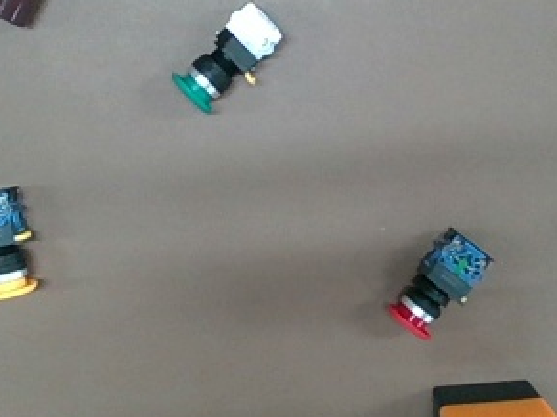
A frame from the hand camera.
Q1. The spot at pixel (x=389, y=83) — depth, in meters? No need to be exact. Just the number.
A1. 0.53

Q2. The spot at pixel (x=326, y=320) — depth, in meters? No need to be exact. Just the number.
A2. 0.57

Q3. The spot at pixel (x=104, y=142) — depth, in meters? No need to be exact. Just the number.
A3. 0.54

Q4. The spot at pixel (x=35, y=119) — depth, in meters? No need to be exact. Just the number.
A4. 0.53

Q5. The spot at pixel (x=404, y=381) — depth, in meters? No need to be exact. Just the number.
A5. 0.58

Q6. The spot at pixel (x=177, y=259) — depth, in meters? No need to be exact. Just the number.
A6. 0.56

